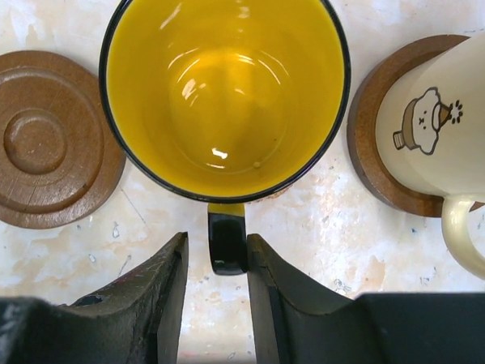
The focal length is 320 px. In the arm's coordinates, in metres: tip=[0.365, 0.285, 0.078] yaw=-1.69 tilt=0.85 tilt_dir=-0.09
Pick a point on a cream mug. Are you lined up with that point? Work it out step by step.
Cream mug: at (420, 122)
Spot straight below the gripper: (217, 240)
Error right in the image ≈ 0.095 m
Error up in the image ≈ 0.055 m
Image right, in the arm's axes = (cos(yaw), sin(yaw)) = (cos(-1.69), sin(-1.69)) = (-0.119, -0.993)
Image up, in the arm's axes = (-sin(yaw), cos(yaw)) = (0.993, -0.119)
Move = error right × image right + error up × image up = 0.095 × (-0.119, -0.993) + 0.055 × (0.993, -0.119) = (0.043, -0.101) m
Target = tip + move = (0.365, 0.285) + (0.043, -0.101) = (0.408, 0.184) m
Length of the move = √(0.043² + (-0.101)²) = 0.110 m
Lined up (within 0.02 m)? 0.110 ≥ 0.02, so no
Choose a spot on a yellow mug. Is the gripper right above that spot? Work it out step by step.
Yellow mug: at (224, 97)
Spot straight below the gripper: (217, 240)
Error right in the image ≈ 0.002 m
Error up in the image ≈ 0.075 m
Image right, in the arm's axes = (cos(yaw), sin(yaw)) = (cos(-1.69), sin(-1.69)) = (-0.119, -0.993)
Image up, in the arm's axes = (-sin(yaw), cos(yaw)) = (0.993, -0.119)
Move = error right × image right + error up × image up = 0.002 × (-0.119, -0.993) + 0.075 × (0.993, -0.119) = (0.074, -0.011) m
Target = tip + move = (0.365, 0.285) + (0.074, -0.011) = (0.439, 0.274) m
Length of the move = √(0.074² + (-0.011)²) = 0.075 m
Lined up (within 0.02 m)? 0.075 ≥ 0.02, so no
